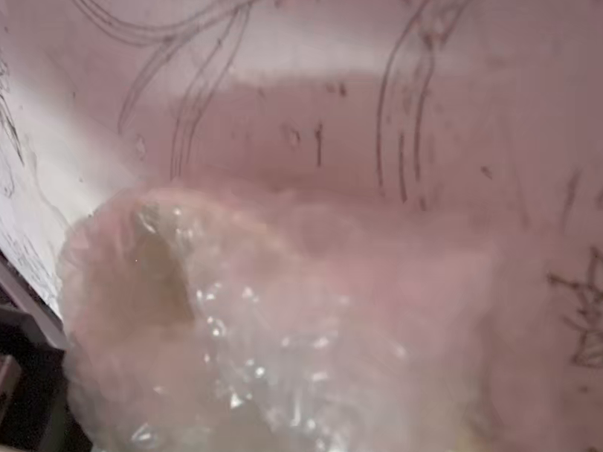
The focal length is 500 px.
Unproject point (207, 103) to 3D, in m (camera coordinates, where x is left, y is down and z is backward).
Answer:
(0.022, -0.025, -0.117)

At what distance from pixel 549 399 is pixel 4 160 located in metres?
0.275

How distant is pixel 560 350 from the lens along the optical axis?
2.99 inches

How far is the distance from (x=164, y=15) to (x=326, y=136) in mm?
50

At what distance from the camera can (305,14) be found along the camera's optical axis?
0.292 feet

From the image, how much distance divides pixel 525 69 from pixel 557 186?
0.015 meters

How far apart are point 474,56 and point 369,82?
0.018 m

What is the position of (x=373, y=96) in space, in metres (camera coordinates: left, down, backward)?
(-0.011, -0.019, -0.085)

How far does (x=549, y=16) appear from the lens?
6.4 centimetres

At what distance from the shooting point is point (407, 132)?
0.083m

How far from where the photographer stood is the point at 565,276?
72 millimetres

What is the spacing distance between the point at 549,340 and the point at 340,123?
47 mm

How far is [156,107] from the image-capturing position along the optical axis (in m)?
0.133

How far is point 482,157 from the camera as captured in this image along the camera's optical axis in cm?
7.5

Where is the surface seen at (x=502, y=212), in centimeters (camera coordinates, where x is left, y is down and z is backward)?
(-2.9, -0.1, -7.6)

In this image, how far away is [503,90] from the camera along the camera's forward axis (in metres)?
0.070

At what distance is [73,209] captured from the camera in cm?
20.8
